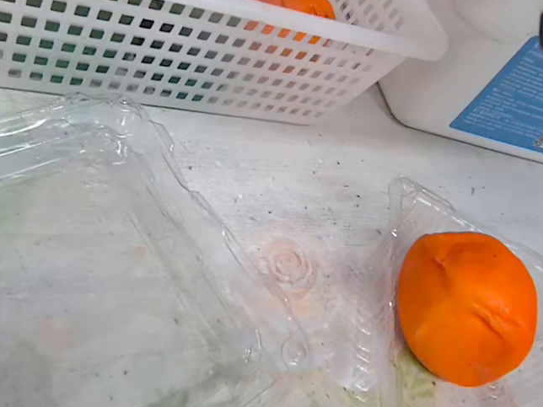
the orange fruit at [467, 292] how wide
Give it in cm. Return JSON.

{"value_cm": 7.3}

